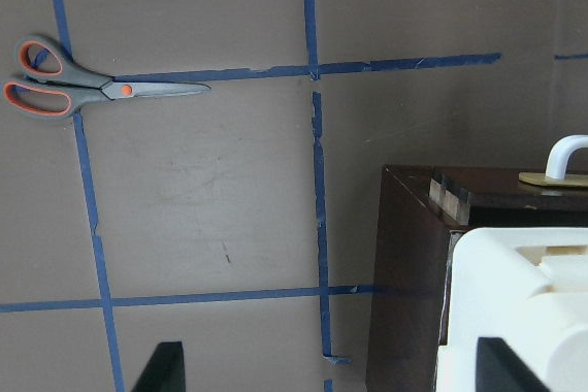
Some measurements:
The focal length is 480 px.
**What distance is the white handle @ 567,145 from the robot's fingertips?
a: 784 mm
b: 257 mm
c: 449 mm
d: 1368 mm**
b

**How far does the TCP still need to travel forward to reach the level of the scissors @ 40,97?
a: 1724 mm
b: 989 mm
c: 567 mm
d: 326 mm**
d

**What lateral and vertical jog brings the TCP onto the line toward the scissors @ 40,97?
a: left 260 mm, up 107 mm
b: right 260 mm, up 107 mm
c: right 260 mm, down 107 mm
d: left 260 mm, down 107 mm**
a

